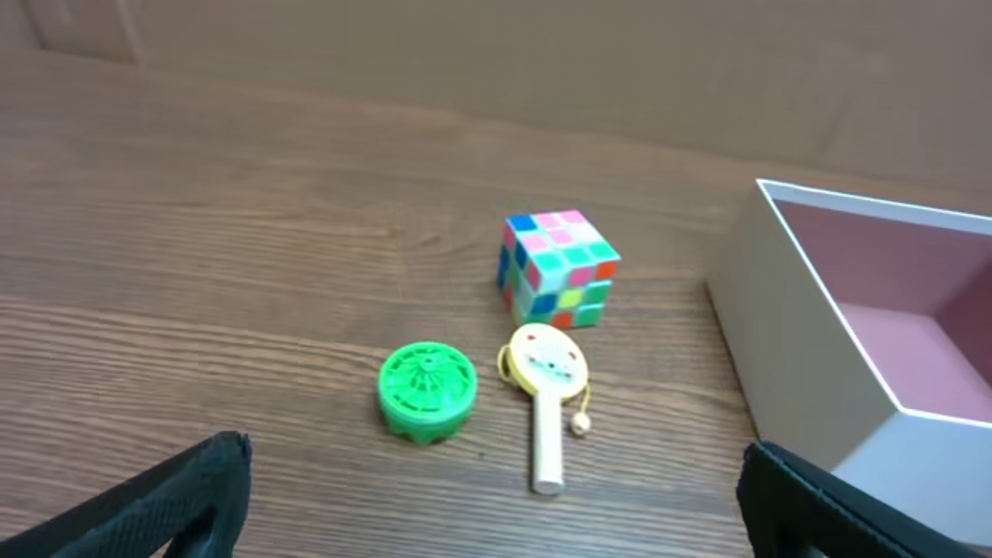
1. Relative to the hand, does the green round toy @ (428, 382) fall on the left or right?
Left
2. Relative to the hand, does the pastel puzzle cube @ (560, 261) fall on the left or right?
Right
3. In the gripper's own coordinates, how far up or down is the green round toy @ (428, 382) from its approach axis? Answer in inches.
3.6 in down
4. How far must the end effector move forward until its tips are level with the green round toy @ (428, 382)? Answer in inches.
5.6 in
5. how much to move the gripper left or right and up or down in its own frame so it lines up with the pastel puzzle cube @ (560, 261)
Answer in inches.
1.5 in right; 2.0 in down
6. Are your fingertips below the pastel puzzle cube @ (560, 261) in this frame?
Yes
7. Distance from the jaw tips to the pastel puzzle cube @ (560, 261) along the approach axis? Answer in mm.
207 mm
